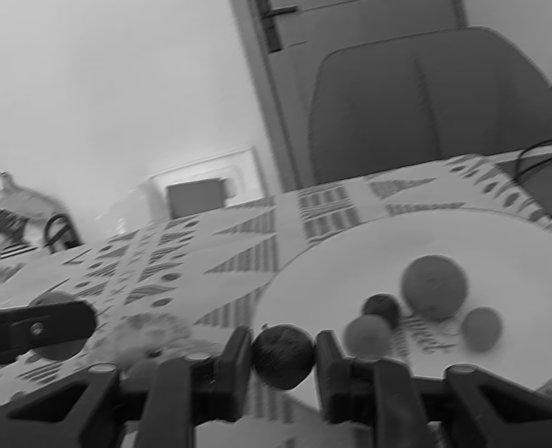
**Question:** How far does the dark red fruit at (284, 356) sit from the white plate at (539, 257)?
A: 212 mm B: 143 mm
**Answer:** A

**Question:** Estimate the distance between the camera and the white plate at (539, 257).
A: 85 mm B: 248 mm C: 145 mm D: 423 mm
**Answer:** B

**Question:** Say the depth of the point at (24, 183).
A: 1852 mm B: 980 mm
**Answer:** A

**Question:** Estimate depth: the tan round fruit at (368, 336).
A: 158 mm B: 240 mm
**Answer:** B

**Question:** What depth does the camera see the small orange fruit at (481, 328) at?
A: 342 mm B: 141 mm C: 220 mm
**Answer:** C

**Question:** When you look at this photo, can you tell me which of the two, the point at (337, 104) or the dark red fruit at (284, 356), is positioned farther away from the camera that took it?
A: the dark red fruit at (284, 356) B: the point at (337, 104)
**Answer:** B

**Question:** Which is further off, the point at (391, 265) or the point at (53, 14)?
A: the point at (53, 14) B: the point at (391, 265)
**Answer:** A

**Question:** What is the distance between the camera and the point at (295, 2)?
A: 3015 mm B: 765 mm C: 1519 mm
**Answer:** C

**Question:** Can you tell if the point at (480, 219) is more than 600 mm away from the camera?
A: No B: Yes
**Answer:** A

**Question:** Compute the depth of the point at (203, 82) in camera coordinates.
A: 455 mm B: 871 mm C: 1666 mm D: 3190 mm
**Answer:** C

